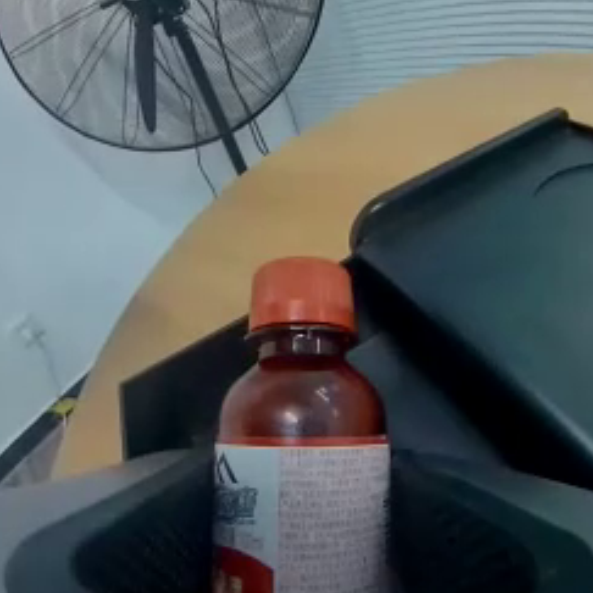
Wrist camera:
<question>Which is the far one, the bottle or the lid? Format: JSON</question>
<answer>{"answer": "lid"}</answer>
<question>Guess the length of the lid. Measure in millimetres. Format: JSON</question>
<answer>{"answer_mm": 27}</answer>
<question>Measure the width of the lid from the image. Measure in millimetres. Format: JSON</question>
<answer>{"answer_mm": 18}</answer>
